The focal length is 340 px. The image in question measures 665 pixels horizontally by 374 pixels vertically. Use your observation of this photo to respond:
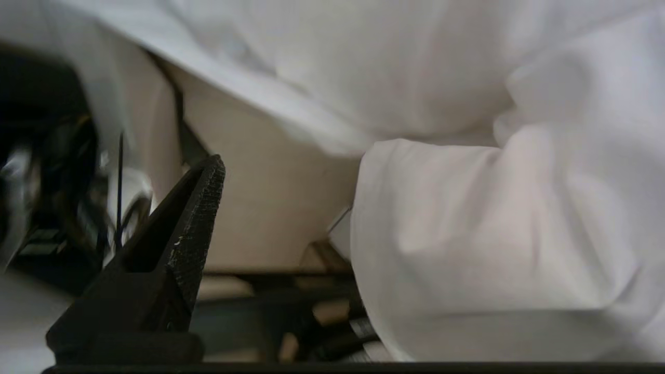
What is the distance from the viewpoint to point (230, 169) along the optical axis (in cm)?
72.4

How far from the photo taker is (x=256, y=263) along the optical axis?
0.899 meters

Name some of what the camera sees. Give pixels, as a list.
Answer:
- duvet (493, 249)

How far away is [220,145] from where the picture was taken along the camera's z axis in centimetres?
68.0

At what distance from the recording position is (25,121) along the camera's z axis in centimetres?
36.9

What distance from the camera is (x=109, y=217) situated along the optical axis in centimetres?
42.0

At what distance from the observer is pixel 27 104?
364 mm
